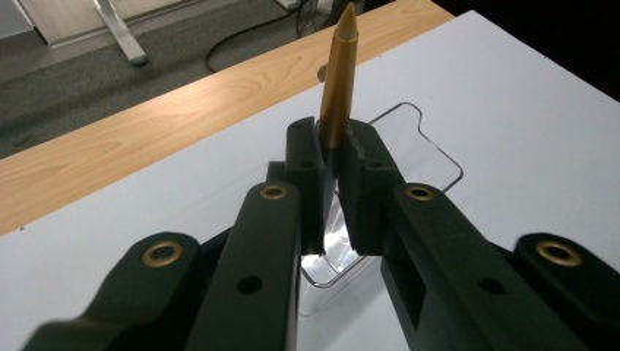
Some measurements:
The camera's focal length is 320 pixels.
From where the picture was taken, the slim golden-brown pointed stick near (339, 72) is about 3.7 in away.
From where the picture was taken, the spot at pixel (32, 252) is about 9.5 in away.
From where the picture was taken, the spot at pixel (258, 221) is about 2.7 in away.
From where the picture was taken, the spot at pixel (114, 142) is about 12.8 in away.
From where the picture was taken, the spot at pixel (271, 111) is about 13.3 in away.
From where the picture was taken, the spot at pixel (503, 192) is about 11.9 in away.
